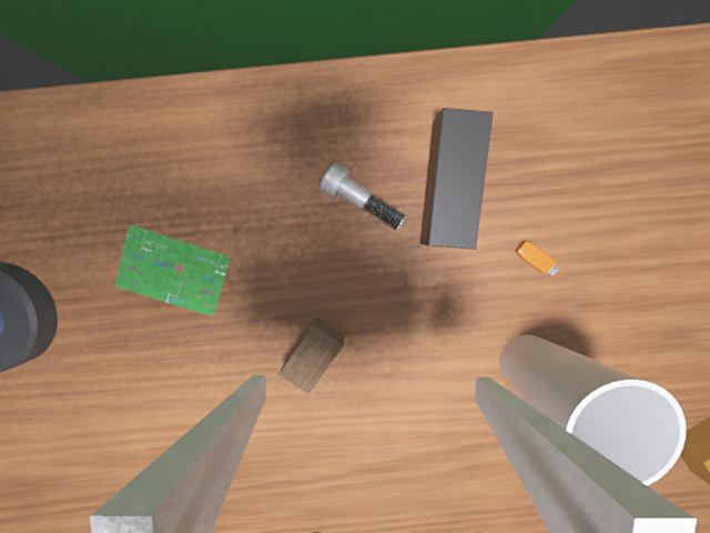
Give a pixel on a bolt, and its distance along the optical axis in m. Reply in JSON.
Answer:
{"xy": [358, 195], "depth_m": 0.232}

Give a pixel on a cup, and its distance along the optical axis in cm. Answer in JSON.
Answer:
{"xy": [607, 421], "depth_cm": 20.9}

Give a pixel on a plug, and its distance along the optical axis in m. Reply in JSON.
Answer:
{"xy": [536, 258], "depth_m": 0.250}

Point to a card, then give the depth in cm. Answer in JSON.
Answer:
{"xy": [172, 271], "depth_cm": 25.8}

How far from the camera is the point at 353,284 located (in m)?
0.261

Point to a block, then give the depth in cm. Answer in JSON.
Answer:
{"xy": [312, 355], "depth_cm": 24.1}

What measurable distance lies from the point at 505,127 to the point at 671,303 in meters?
0.209

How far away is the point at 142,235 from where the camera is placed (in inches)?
10.03

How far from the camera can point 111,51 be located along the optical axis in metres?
0.738

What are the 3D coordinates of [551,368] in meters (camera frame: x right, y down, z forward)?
(0.131, 0.067, 0.204)

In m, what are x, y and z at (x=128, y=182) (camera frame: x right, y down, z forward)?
(-0.184, -0.068, 0.250)

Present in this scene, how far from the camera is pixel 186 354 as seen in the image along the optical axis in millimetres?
268

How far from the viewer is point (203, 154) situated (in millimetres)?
248

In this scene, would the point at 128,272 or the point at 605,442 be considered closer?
the point at 605,442

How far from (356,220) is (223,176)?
0.114 m

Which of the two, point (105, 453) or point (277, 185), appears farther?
point (105, 453)

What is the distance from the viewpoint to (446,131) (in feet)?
0.711

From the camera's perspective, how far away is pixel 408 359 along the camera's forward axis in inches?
10.59

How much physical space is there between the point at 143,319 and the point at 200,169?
0.447 feet

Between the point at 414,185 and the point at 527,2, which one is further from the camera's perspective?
the point at 527,2

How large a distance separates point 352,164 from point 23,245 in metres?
0.280

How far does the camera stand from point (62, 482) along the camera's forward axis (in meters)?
0.282
